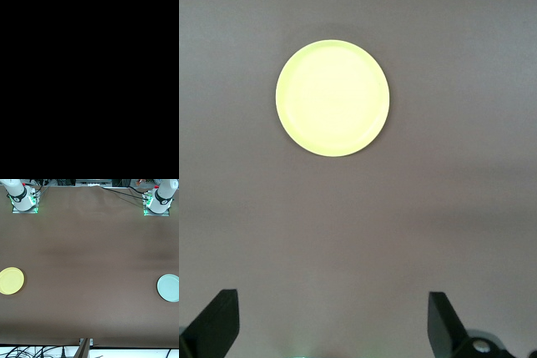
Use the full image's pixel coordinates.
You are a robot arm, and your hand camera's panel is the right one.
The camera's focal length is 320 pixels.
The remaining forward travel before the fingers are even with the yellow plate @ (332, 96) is 39.7 cm.
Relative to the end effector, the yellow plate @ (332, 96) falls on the left.
